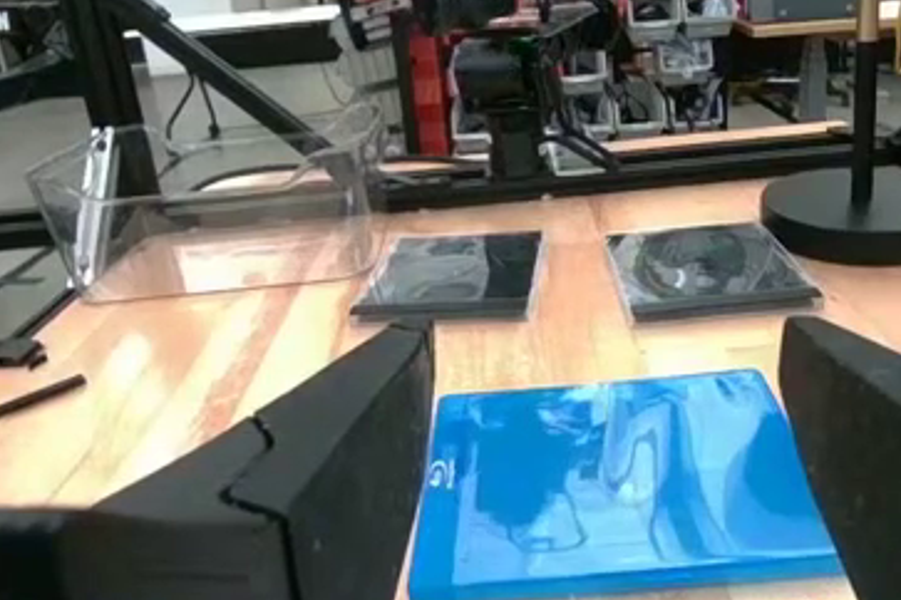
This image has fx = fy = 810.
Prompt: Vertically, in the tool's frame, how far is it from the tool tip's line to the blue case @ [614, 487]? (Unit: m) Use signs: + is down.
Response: 0.19

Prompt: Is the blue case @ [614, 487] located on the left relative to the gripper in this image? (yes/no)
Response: no

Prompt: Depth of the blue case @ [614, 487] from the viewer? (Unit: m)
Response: 0.36

